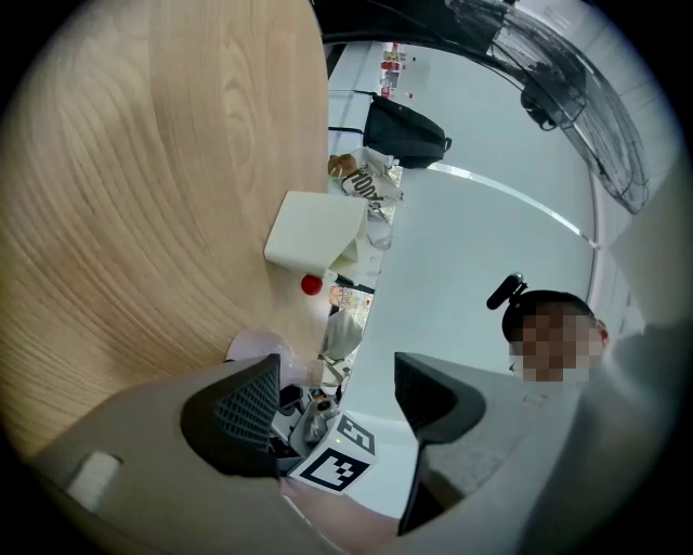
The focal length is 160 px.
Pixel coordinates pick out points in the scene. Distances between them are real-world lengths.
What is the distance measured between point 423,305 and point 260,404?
0.98 metres

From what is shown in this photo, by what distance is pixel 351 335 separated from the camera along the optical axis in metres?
0.87

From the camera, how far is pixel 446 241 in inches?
34.02

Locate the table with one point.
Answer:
(130,163)

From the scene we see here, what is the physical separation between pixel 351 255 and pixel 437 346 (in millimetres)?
959

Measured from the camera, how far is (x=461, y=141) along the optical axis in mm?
808

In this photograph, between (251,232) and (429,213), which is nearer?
(251,232)

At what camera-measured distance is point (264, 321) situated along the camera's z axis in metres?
0.21

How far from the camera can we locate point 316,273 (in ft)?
0.57

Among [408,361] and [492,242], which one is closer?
[408,361]

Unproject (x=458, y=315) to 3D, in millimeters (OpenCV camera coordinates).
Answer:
(678, 246, 850)

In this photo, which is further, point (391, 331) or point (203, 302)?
point (391, 331)

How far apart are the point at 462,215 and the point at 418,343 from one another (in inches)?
32.56

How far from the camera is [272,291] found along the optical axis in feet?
0.72

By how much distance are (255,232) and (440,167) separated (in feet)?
3.92

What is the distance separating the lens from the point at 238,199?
0.12 m

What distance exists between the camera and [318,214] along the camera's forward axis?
0.18 m

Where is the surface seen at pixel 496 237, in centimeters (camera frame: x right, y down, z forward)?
(94.1, -23.0, 79.1)

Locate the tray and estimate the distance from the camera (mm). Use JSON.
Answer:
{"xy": [308, 228], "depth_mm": 175}
